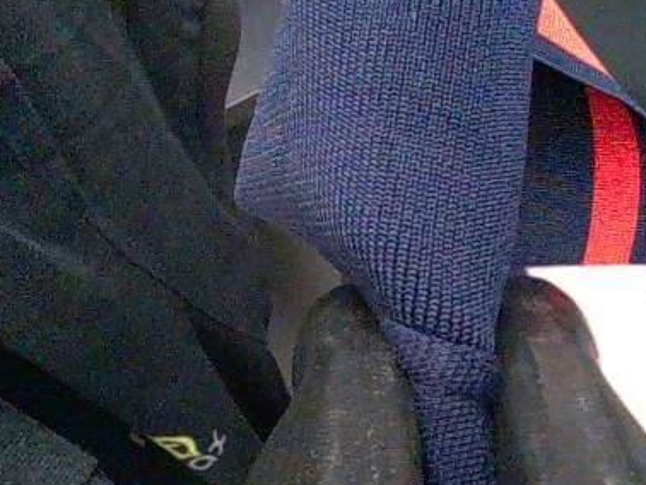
Range to the navy sweater seen at x=428, y=110? A rough figure will do.
0.08 m
Range to the spot at pixel x=585, y=429? A rough figure will do.
0.06 m
Range to the spot at pixel x=450, y=52? A rough figure will do.
0.08 m
Range to the spot at pixel x=612, y=465? A rough figure will do.
0.06 m
